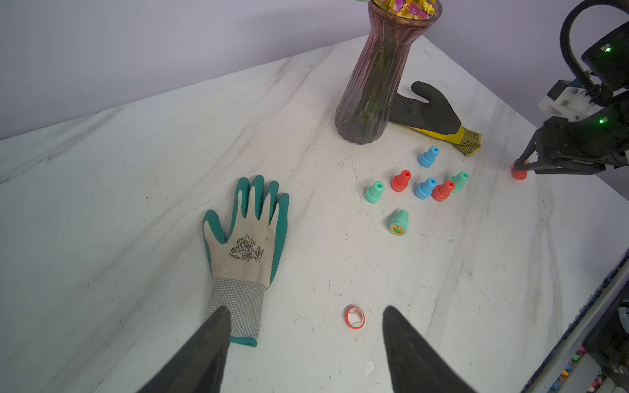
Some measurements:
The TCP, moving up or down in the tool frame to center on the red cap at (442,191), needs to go 9 cm down.
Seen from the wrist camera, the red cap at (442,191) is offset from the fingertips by 24 cm to the right.
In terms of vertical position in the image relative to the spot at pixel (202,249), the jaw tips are further down.
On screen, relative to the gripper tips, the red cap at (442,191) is higher.
